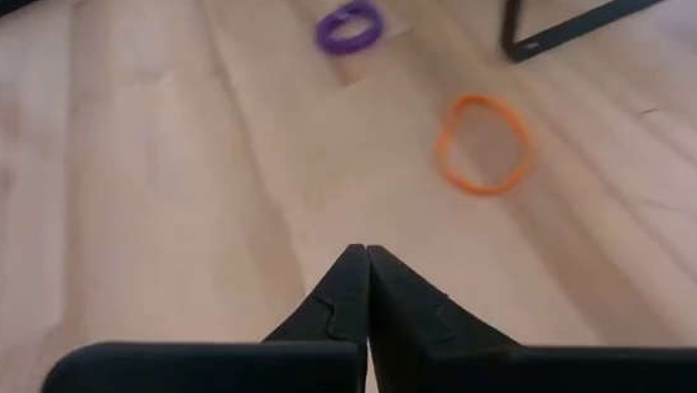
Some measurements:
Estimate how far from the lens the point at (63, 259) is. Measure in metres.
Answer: 0.252
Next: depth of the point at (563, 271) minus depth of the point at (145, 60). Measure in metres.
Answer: -0.152
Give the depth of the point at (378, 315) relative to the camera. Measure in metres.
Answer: 0.085
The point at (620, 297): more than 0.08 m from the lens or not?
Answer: yes
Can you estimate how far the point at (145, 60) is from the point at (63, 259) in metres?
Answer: 0.182
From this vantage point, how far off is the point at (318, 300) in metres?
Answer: 0.073
